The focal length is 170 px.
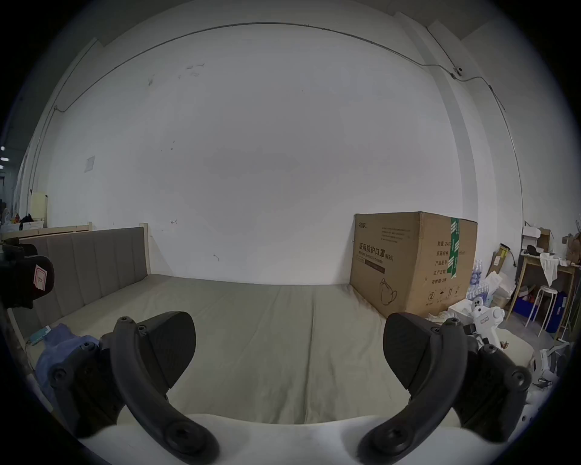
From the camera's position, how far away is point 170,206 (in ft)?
3.338

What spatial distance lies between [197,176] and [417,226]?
1267 millimetres

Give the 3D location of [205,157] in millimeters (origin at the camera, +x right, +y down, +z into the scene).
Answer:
(-575, -512, 1008)

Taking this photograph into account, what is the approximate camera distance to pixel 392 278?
2.227 feet

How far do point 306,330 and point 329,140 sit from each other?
1120mm

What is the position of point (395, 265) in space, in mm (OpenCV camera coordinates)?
(467, 144, 665)

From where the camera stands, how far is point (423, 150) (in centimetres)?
107.1

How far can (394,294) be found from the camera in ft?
2.127

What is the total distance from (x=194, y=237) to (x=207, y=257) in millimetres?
165

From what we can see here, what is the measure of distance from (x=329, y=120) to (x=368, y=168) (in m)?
0.434

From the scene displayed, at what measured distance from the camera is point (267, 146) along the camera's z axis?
3.376 feet

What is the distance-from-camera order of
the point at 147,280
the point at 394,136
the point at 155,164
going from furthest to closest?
1. the point at 394,136
2. the point at 155,164
3. the point at 147,280

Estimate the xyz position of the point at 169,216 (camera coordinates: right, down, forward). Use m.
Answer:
(-0.861, -0.113, 1.021)

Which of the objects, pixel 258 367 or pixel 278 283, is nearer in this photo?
pixel 258 367

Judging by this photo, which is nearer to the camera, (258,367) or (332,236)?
(258,367)

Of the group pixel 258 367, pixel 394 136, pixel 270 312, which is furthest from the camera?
pixel 394 136

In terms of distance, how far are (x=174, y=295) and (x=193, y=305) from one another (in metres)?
0.179

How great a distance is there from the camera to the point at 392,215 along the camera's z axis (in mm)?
707

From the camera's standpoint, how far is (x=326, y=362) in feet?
1.383

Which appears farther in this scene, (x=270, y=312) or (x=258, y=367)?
(x=270, y=312)

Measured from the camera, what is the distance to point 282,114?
3.319ft

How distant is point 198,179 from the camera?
1019mm

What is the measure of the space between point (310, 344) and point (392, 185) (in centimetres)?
115.8
